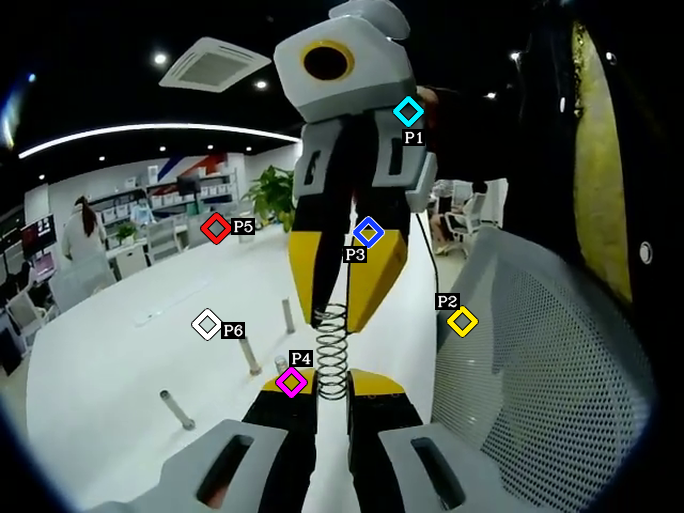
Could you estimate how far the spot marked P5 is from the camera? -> 294.6 cm
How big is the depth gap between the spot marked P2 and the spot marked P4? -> 21.3 cm
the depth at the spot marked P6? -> 37.7 cm
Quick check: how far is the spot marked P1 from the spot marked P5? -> 339.3 cm
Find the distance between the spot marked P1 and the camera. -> 10.4 cm
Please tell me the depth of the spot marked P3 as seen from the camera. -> 9.8 cm
